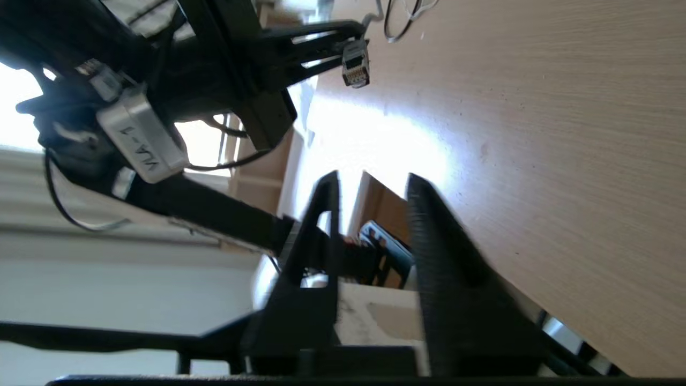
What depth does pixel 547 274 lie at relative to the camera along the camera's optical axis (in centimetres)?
35.8

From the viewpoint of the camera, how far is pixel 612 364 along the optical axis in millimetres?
300

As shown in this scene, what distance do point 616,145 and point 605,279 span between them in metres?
0.121

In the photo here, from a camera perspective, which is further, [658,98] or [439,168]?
[439,168]

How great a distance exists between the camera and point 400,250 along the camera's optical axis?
2.132 feet

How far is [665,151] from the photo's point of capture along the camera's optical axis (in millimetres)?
276

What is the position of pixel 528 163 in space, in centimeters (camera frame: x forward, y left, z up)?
(39.4, -21.2, 3.6)

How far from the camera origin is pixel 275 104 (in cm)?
24.9

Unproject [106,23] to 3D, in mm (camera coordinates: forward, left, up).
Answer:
(239, 162, 118)

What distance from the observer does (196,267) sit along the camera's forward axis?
105.18 inches

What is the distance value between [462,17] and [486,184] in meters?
0.274

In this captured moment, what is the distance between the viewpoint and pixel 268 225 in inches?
22.12

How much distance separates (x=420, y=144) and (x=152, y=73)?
0.454 m

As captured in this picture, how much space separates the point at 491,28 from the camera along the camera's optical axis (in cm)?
47.3

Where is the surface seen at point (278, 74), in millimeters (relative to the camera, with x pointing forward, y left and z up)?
(229, 42, 80)

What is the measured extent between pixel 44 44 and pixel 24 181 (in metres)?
2.590

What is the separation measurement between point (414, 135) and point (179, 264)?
2.510 m

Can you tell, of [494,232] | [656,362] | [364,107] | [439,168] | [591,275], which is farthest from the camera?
[364,107]

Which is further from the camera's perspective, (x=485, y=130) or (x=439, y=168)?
(x=439, y=168)

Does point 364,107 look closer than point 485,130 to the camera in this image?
No

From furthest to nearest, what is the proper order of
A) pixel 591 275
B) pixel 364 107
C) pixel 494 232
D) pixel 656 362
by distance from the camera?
pixel 364 107 > pixel 494 232 > pixel 591 275 > pixel 656 362

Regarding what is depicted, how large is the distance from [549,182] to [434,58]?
32.4cm

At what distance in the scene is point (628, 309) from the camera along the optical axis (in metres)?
0.289
